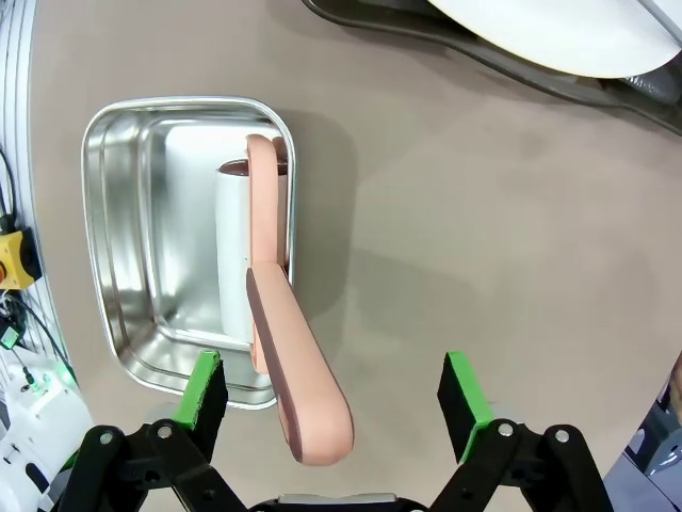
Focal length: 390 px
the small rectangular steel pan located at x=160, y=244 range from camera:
26 centimetres
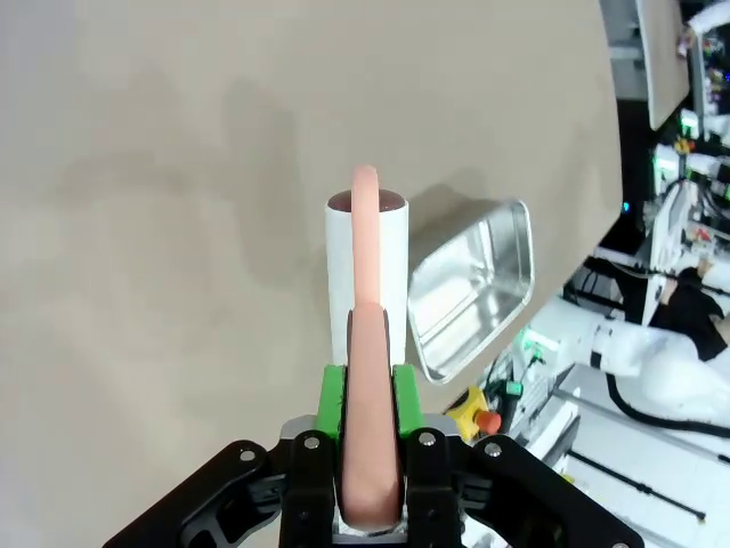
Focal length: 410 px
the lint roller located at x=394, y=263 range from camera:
20 centimetres
